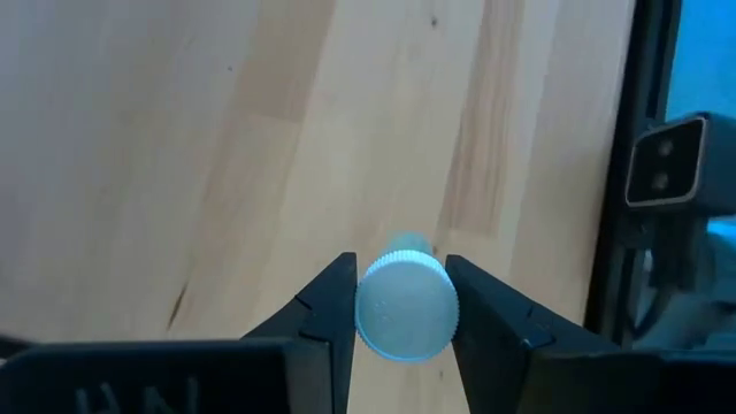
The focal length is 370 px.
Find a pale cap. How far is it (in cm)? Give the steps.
Location: (405, 309)
Edges: (376, 259), (434, 356)
Size in the image = √((434 − 376)² + (356 − 259)²) = 113 px
Actual size ≈ 2.6 cm
Depth = focal length × actual size ÷ size in the image = 370 × 2.6 ÷ 113 = 8.5 cm
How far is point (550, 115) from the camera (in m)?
0.230
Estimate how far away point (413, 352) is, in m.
0.087
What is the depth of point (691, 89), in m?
0.234
